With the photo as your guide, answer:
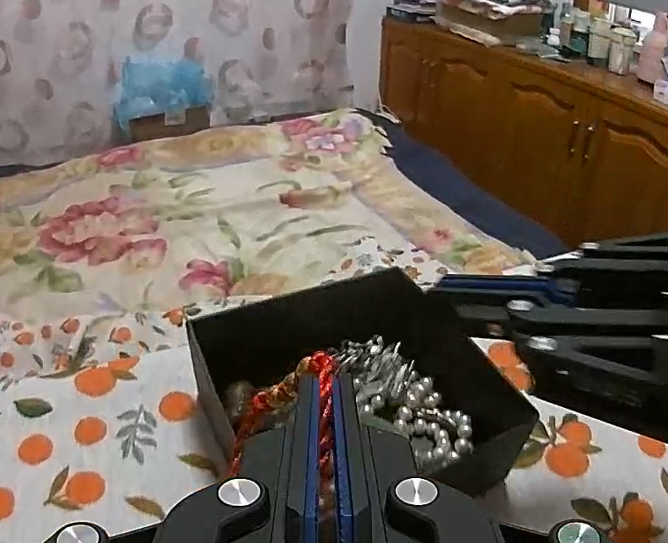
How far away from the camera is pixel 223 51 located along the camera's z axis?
1.897 metres

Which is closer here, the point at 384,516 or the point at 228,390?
the point at 384,516

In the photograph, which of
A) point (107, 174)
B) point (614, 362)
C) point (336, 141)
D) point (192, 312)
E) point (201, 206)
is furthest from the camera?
point (336, 141)

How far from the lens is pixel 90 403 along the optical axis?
0.271 m

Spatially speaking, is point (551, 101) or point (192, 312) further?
point (551, 101)

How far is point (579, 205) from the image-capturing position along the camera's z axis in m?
1.439

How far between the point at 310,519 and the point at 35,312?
0.827m

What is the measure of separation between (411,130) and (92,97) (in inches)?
52.18

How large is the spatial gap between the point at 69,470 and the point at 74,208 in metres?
0.960

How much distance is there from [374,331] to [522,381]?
0.100 metres

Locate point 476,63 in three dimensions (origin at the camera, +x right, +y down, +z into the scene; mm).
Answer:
(509, -739, 1700)

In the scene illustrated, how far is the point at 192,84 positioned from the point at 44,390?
5.880ft

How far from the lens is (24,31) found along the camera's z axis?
149.1 centimetres

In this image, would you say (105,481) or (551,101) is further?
(551,101)

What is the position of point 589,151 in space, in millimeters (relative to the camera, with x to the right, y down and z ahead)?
(749, -347, 1358)

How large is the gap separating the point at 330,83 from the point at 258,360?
2019mm

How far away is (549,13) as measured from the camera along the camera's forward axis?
1642mm

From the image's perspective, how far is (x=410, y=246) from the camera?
950mm

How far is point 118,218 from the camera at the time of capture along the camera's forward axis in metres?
1.015

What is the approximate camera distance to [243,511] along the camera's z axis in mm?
75

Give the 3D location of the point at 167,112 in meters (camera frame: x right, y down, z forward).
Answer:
(-0.605, -0.576, 1.758)

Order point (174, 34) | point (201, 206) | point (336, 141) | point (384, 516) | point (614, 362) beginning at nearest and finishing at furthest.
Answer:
point (384, 516) → point (614, 362) → point (201, 206) → point (336, 141) → point (174, 34)

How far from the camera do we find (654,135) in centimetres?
115.2
